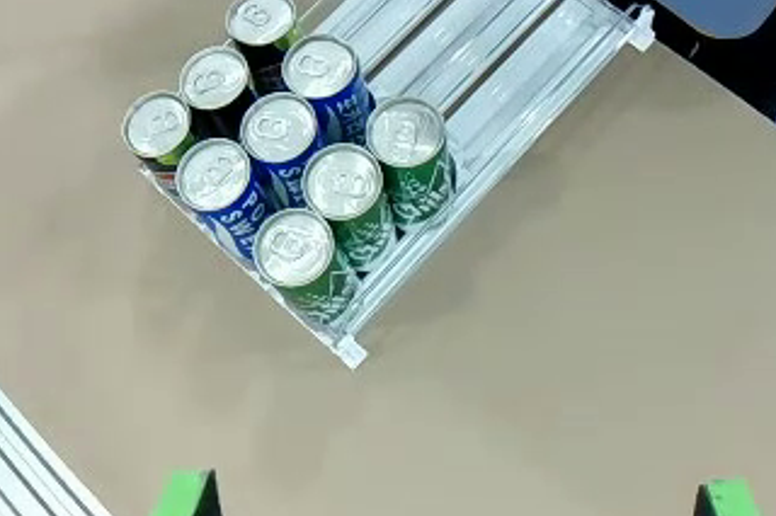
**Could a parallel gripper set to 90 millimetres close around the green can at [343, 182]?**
yep

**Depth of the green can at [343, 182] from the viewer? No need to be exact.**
553 millimetres

